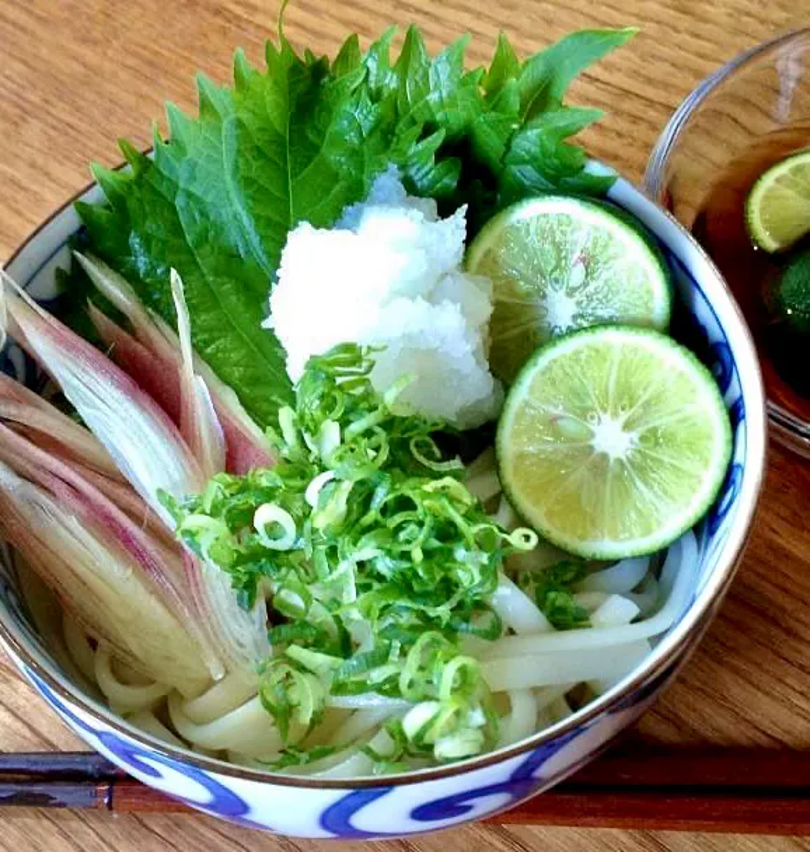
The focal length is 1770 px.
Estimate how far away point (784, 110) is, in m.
0.388
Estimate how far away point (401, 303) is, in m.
0.318
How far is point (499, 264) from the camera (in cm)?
33.0
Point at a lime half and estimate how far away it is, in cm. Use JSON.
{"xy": [614, 443], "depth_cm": 31.3}
